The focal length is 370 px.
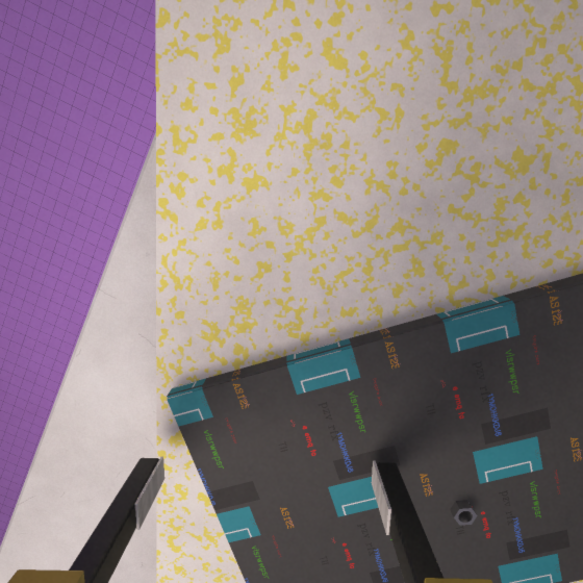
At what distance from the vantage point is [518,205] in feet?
0.506

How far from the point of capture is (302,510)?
183 millimetres

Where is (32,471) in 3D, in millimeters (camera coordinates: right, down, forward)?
(-137, 95, 193)

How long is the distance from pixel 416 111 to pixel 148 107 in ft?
2.866

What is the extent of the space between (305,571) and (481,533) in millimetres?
92

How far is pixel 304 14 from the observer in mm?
139

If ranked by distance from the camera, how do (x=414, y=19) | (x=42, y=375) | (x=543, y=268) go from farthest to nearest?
(x=42, y=375)
(x=543, y=268)
(x=414, y=19)

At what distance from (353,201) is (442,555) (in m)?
0.184

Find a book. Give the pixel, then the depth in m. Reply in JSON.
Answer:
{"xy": [422, 413], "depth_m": 0.169}

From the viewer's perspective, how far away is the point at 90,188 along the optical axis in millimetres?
894

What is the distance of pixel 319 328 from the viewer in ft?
0.555

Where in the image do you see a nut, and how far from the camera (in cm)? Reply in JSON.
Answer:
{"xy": [464, 516], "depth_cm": 17.9}

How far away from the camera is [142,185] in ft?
0.514

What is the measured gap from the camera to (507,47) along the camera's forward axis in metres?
0.140

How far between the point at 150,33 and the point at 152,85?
0.343 ft

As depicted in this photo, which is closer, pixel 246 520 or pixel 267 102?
pixel 267 102

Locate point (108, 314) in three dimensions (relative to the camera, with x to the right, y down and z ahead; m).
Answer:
(-0.086, 0.011, 0.171)

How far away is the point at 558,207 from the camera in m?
0.154

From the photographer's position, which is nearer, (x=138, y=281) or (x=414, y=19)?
(x=414, y=19)
